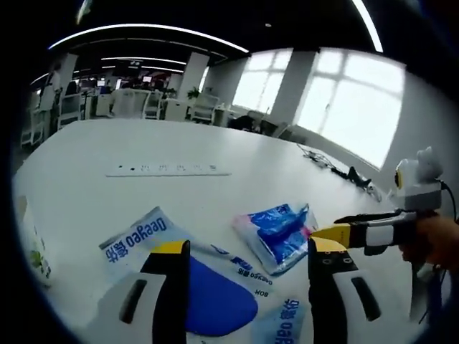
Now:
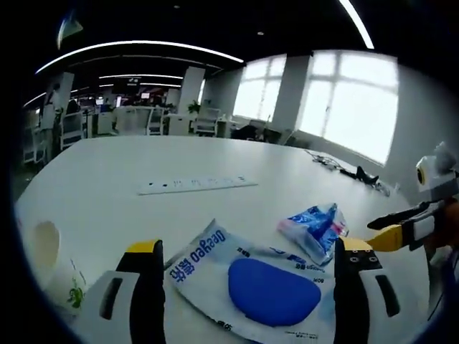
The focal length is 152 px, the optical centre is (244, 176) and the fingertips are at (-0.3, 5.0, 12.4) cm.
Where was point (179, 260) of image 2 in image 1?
[115, 242]
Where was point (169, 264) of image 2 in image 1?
[107, 244]
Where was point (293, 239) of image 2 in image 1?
[245, 240]
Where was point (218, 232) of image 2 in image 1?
[159, 220]
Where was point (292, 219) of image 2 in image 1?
[250, 216]
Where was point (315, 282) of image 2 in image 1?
[255, 295]
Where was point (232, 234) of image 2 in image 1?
[175, 225]
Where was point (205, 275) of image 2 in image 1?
[135, 261]
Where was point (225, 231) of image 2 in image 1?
[168, 220]
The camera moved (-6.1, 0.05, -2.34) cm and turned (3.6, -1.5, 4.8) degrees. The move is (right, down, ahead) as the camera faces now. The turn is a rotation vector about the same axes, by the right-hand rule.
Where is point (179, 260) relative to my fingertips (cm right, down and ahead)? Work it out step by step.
Match in image 1: (115, 242)
Lens distortion: too large to triangulate
Depth ≈ 13.0 cm
Right of the camera ≈ -6.7 cm
Down from the camera ≈ 8.7 cm
From the fingertips = (right, down, depth) - fingertips = (-6.7, 8.7, 13.0) - (-0.3, 5.0, 12.4) = (-6.4, 3.7, 0.6) cm
Is that point where the fingertips would close? no
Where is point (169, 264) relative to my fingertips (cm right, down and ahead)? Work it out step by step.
Match in image 1: (107, 244)
Lens distortion: too large to triangulate
Depth ≈ 12.2 cm
Right of the camera ≈ -7.6 cm
Down from the camera ≈ 8.9 cm
From the fingertips = (right, down, depth) - fingertips = (-7.6, 8.9, 12.2) - (-0.3, 5.0, 12.4) = (-7.3, 3.9, -0.2) cm
Is that point where the fingertips would close? no
